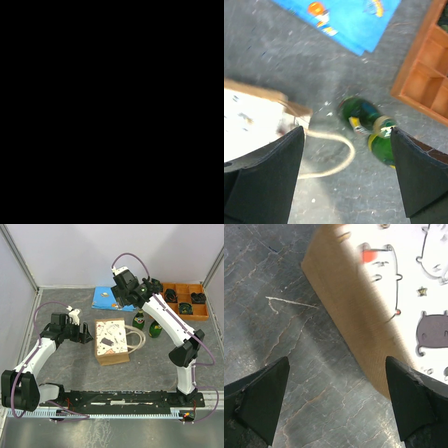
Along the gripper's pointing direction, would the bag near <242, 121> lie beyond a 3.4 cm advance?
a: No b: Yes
b: Yes

